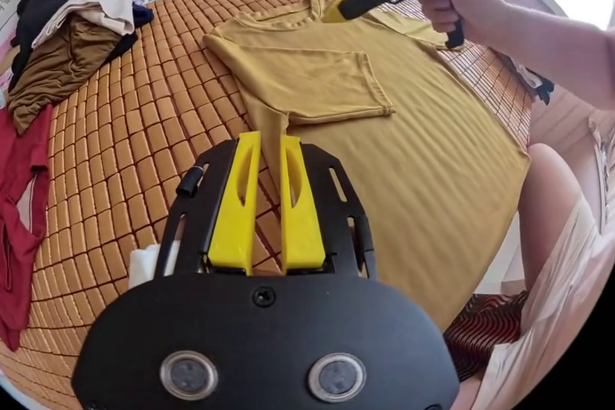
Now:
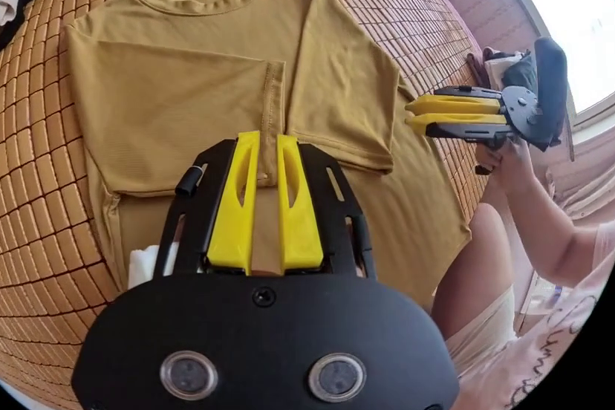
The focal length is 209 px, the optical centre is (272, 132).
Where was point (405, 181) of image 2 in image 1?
[459, 116]
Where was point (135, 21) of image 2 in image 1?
[248, 36]
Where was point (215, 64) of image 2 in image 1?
[313, 55]
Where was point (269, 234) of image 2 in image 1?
[382, 146]
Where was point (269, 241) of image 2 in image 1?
[383, 151]
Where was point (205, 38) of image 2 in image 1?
[300, 42]
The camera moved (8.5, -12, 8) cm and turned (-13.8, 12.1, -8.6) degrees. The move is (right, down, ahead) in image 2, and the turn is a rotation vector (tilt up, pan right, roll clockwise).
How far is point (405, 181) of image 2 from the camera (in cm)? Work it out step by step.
Match in image 1: (459, 116)
Lens distortion: too large to triangulate
Estimated depth ~ 24.1 cm
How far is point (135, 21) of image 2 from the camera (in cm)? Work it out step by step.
Match in image 1: (248, 36)
Lens distortion: too large to triangulate
Estimated depth ~ 19.4 cm
